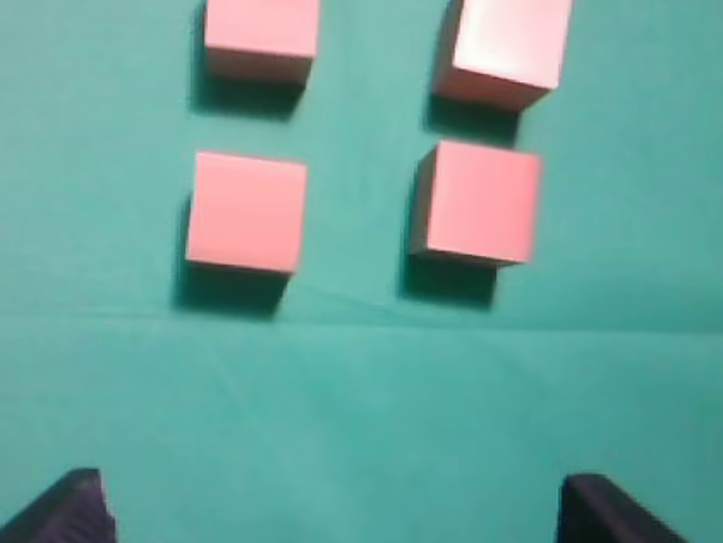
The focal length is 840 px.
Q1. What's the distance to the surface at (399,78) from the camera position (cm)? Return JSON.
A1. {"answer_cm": 26.3}

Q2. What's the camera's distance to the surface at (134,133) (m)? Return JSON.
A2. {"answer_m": 0.252}

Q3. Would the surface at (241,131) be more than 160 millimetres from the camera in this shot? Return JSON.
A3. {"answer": true}

